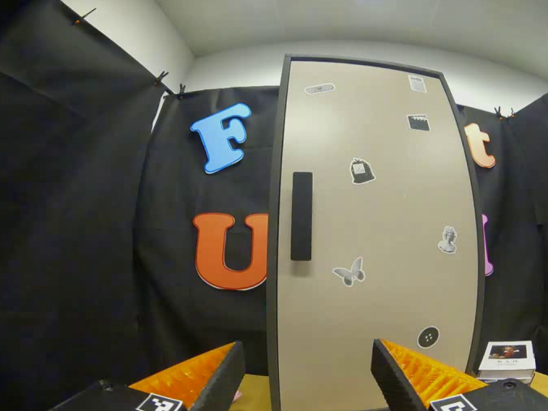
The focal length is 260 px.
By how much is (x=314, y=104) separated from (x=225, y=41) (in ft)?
5.635

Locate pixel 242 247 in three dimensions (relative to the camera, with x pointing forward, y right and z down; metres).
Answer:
(0.826, -0.103, 0.153)

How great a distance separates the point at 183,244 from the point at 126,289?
0.936ft

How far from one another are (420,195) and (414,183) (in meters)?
0.025

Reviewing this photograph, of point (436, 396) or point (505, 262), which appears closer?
point (436, 396)

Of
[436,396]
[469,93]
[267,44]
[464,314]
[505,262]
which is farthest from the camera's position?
[267,44]

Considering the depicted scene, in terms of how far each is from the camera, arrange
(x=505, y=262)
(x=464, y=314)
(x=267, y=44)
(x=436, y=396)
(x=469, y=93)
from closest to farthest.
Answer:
1. (x=436, y=396)
2. (x=464, y=314)
3. (x=505, y=262)
4. (x=469, y=93)
5. (x=267, y=44)

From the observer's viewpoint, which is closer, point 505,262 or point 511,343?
point 511,343

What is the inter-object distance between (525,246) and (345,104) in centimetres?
93.1

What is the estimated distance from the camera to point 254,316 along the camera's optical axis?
2.473 feet

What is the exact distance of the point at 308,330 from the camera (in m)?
0.333

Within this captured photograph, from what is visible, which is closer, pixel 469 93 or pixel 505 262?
pixel 505 262

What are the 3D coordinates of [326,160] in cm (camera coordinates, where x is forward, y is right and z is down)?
(39.8, 8.0, -8.2)

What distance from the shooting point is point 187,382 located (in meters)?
0.084

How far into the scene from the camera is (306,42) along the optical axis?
1514 millimetres

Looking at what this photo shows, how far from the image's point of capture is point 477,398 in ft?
0.139

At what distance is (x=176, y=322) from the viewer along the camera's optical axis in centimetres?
79.2

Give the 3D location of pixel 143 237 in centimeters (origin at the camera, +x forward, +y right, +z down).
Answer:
(85.7, -47.9, 11.9)

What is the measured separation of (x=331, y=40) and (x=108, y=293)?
2051 millimetres

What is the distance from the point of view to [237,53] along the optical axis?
1.588m

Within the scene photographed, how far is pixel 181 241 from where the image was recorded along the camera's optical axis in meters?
0.855

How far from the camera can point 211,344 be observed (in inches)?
29.73

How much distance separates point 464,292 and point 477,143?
2.783 ft
